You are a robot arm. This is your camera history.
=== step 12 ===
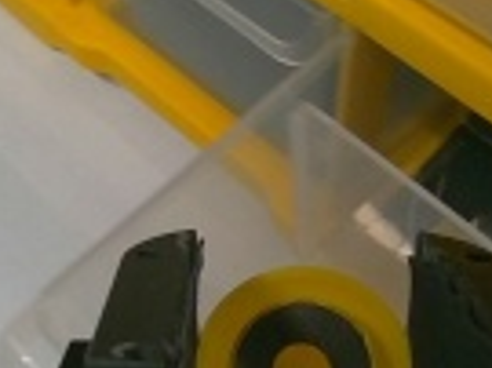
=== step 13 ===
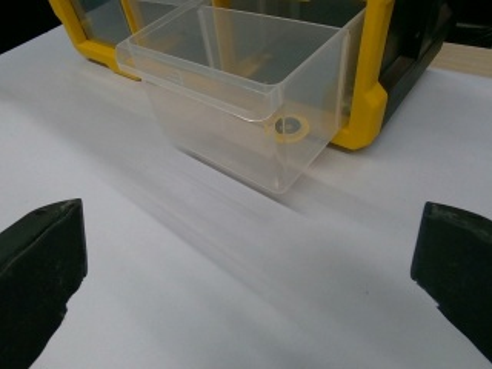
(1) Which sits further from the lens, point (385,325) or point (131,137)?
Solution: Point (131,137).
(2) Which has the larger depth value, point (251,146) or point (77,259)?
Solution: Point (251,146).
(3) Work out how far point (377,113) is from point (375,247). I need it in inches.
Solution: 3.4 inches.
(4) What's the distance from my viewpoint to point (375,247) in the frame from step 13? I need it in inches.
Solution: 8.0 inches.
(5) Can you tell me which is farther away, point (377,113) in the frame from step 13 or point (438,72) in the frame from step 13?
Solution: Point (438,72) in the frame from step 13.
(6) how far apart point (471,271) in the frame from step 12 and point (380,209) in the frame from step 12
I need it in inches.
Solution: 3.4 inches.
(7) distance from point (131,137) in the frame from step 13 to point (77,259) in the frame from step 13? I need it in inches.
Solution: 9.4 inches.
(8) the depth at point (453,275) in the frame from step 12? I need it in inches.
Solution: 3.2 inches.
